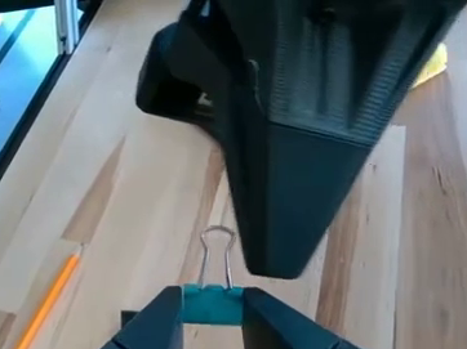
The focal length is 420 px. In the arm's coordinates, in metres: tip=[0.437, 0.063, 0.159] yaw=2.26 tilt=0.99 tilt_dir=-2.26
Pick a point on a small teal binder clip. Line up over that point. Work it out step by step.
Small teal binder clip: at (210, 305)
Spot straight below the gripper: (218, 303)
Gap right in the image ~ -0.001 m
Gap up in the image ~ -0.002 m
Image right, in the arm's axes = (cos(yaw), sin(yaw)) = (cos(2.26), sin(2.26)) = (-0.636, 0.772)
Image up, in the arm's axes = (-sin(yaw), cos(yaw)) = (-0.772, -0.636)
Move = gap right * image right + gap up * image up = -0.001 * (-0.636, 0.772) + (-0.002) * (-0.772, -0.636) = (0.002, 0.001) m
Goal = tip + move = (0.437, 0.063) + (0.002, 0.001) = (0.439, 0.064) m
Distance to move = sqrt(0.002**2 + 0.001**2) = 0.002 m
Lined up already (within 0.02 m)? 0.002 < 0.02, so yes
